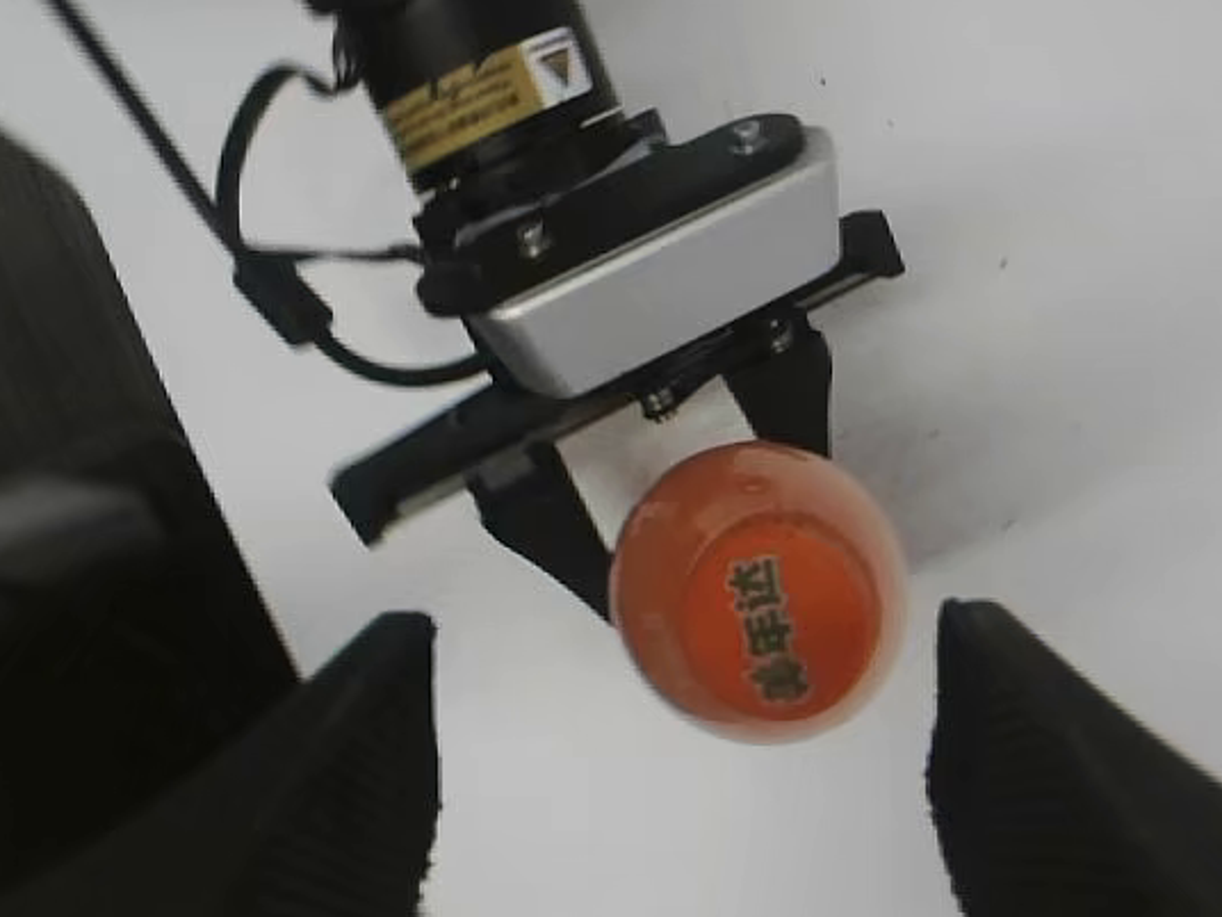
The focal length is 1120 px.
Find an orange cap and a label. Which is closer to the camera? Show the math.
Orange cap: at (760, 571), depth ~ 16.6 cm
Label: at (473, 103), depth ~ 25.2 cm
Compare the depths: 16.6 < 25.2
Closer to the camera: orange cap
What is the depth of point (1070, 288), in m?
0.42
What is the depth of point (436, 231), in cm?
25.5
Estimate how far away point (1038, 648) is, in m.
0.11
